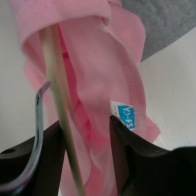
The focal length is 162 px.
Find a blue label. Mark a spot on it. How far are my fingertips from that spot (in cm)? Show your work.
Where the fingertips would meet: at (88, 120), depth ≈ 14.9 cm
Blue label: at (127, 116), depth ≈ 13.5 cm
Forward = object depth - fingertip depth = 13.5 - 14.9 = -1.4 cm
Right of the fingertips ≈ 3.3 cm
Down from the fingertips ≈ -0.5 cm
Straight-line distance = √(forward² + right² + down²) = √((-1.4)² + 3.3² + (-0.5)²) = 3.6 cm
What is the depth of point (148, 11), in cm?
33.6
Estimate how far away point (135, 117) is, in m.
0.137
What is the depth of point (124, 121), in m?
0.134
